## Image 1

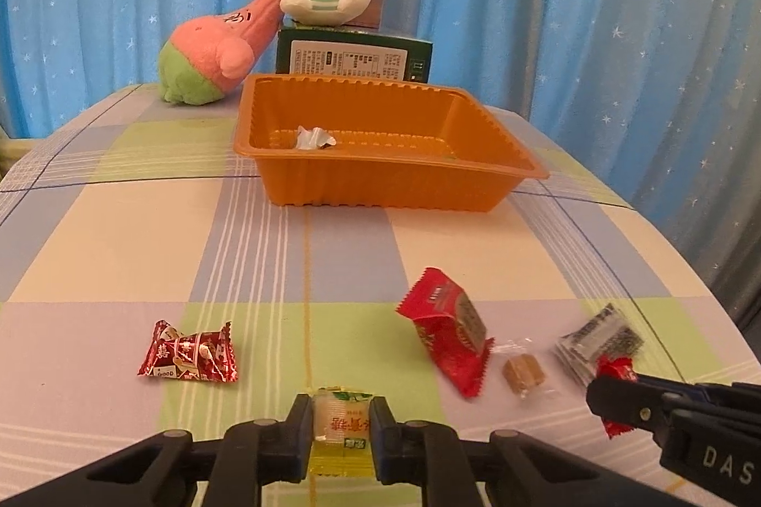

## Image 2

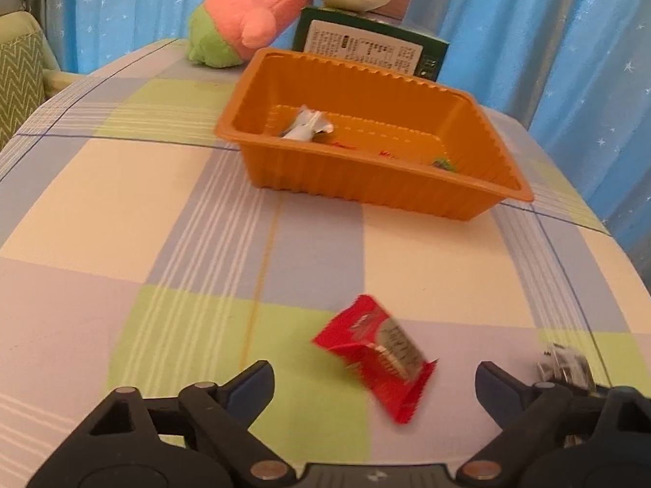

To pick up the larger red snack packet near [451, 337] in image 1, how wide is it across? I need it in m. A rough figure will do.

Approx. 0.03 metres

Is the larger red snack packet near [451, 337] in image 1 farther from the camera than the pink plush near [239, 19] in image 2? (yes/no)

No

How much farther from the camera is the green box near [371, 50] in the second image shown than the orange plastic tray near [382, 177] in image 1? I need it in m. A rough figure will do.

0.09 metres

